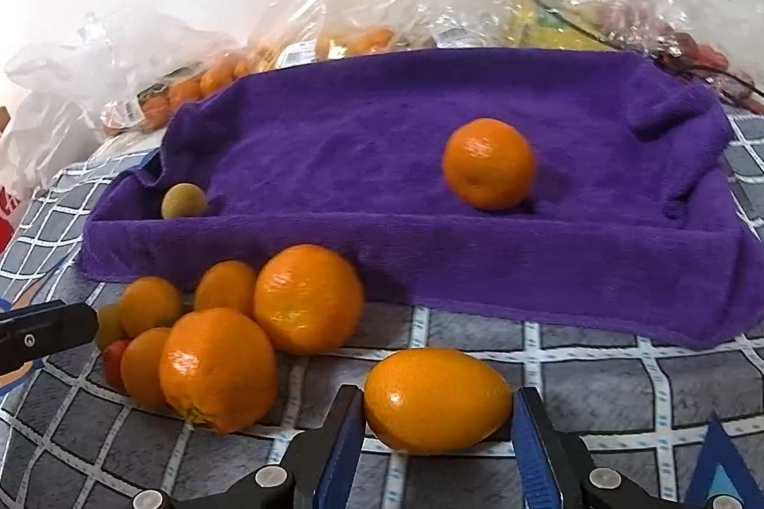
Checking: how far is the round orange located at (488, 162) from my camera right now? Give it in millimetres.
Estimated at 171 millimetres.
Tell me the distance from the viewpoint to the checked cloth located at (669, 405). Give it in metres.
0.117 metres from the camera.
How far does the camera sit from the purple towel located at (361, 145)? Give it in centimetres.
Around 25.3 centimetres.
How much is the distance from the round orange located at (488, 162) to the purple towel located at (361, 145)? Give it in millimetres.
Roughly 114 millimetres in a straight line.
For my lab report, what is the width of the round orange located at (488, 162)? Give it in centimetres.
Looks like 4.1 centimetres.
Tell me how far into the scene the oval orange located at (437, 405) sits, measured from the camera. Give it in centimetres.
Around 10.7 centimetres.
